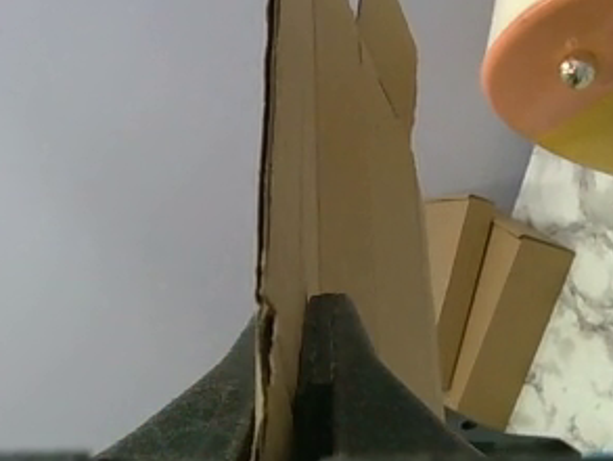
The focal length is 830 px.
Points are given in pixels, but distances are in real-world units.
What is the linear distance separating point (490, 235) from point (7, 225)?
1.667 feet

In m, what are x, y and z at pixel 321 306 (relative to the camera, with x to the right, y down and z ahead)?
(0.002, 0.012, 0.130)

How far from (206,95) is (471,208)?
317mm

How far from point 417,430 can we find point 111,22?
0.86 meters

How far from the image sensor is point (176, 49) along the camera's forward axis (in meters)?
0.90

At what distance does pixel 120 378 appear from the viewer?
935 millimetres

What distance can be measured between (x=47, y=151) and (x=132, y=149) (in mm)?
89

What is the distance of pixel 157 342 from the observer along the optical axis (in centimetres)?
94.1

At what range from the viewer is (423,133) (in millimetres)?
977

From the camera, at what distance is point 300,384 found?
99mm

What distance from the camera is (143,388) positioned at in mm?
944

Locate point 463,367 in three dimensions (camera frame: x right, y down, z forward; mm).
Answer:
(160, 139, 836)

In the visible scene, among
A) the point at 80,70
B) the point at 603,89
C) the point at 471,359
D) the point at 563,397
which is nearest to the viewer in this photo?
the point at 603,89

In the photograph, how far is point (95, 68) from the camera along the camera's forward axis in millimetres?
884

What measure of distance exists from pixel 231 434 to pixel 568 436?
2.362 feet

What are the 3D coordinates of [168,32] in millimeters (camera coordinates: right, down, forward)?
(-150, -216, 897)

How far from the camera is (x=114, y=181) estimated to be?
905 mm

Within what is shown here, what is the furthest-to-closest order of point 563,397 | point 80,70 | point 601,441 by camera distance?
point 80,70, point 563,397, point 601,441

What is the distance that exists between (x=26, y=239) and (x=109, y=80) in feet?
0.63

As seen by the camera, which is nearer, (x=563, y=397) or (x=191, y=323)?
(x=563, y=397)

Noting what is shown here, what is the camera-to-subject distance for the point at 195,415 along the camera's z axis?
0.09 meters

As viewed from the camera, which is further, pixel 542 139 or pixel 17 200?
pixel 17 200

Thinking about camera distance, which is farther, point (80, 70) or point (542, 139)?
point (80, 70)
